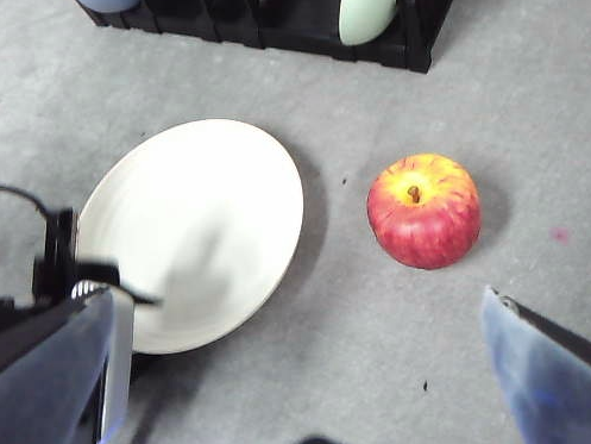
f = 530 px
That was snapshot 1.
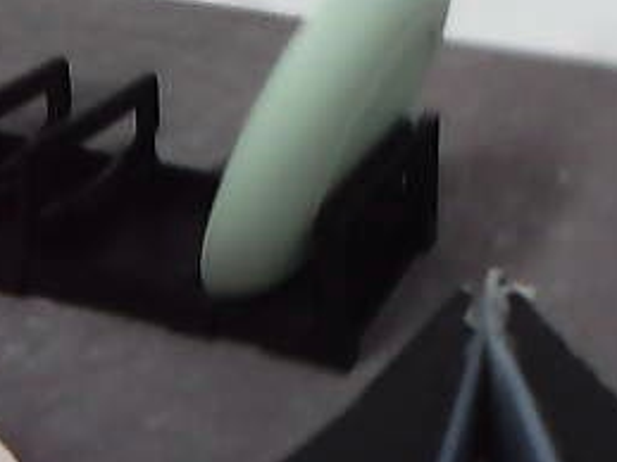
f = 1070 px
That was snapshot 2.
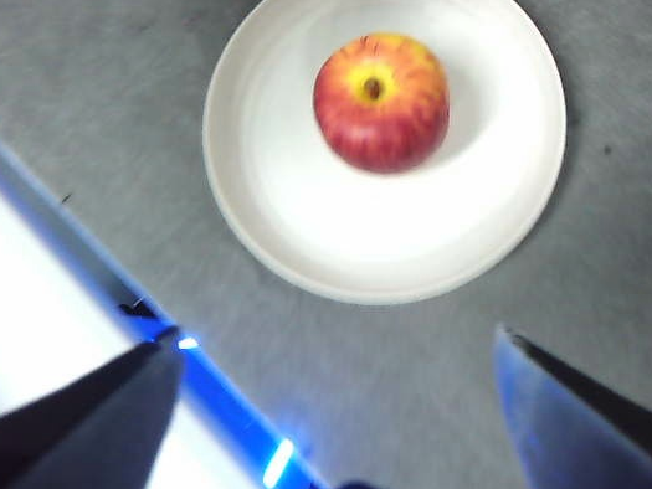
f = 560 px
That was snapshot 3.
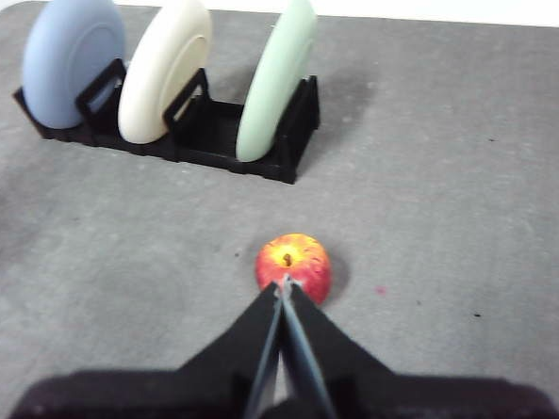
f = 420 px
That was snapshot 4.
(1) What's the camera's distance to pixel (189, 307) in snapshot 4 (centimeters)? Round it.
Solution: Around 44 cm
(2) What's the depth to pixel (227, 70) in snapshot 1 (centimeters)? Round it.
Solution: Around 52 cm
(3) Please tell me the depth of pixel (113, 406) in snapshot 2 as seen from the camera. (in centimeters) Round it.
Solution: Around 48 cm
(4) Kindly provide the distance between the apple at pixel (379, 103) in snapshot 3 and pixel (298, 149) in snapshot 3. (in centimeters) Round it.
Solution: Around 8 cm
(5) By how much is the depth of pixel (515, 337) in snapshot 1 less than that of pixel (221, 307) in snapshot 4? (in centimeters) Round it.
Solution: 32 cm
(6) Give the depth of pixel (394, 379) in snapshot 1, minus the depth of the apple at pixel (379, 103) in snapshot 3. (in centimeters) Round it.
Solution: 8 cm
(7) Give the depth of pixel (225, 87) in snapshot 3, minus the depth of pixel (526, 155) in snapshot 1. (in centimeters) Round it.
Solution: -5 cm
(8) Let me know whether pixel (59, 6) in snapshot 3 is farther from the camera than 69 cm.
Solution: No
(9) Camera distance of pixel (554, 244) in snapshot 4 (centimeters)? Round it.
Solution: Around 43 cm
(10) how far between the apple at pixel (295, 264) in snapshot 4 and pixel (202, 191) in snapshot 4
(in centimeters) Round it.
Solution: Around 20 cm
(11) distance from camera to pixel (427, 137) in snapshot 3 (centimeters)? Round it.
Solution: Around 27 cm
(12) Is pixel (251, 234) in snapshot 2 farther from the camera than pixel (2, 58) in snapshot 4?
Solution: No
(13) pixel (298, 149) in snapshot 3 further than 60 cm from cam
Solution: No
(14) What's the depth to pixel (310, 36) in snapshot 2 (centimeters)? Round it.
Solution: Around 40 cm
